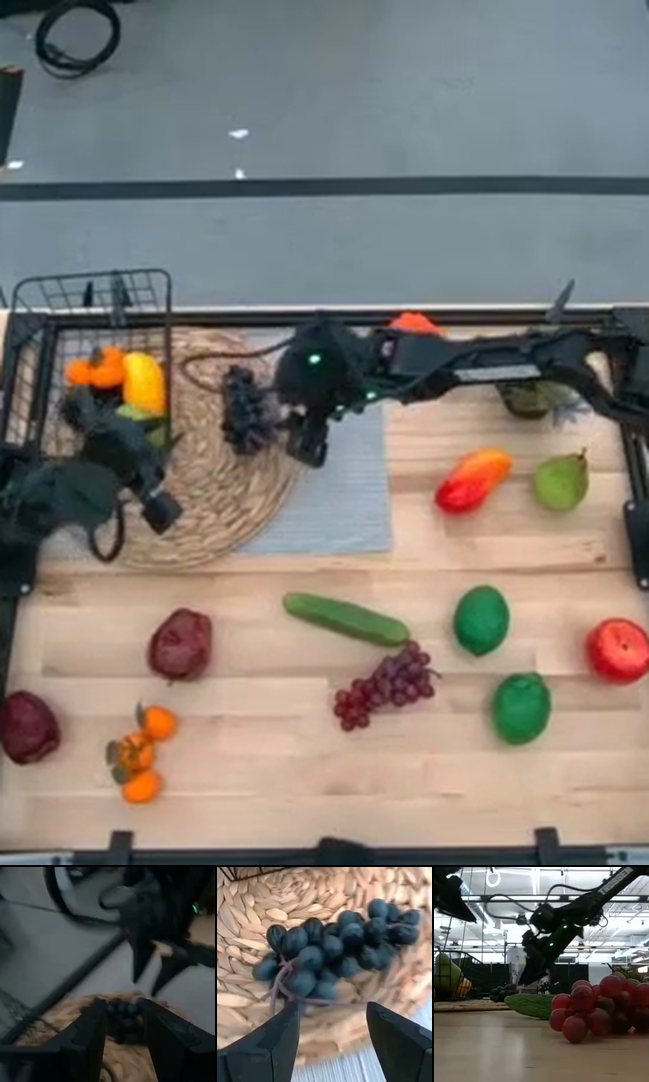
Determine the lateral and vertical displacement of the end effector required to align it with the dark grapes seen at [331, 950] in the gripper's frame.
About 1 millimetre to the left and 24 millimetres up.

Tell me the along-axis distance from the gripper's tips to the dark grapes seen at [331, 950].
Still 37 millimetres.

